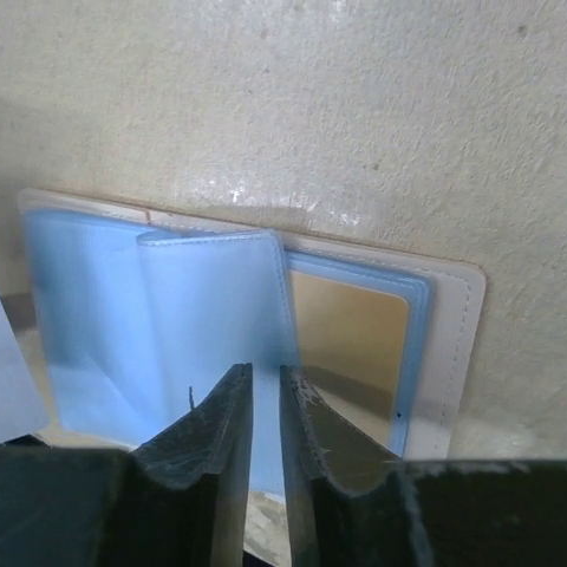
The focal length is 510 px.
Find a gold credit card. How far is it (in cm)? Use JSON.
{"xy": [350, 315], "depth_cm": 14.9}
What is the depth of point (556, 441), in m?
0.138
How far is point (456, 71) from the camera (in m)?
0.114
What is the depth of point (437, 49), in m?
0.114
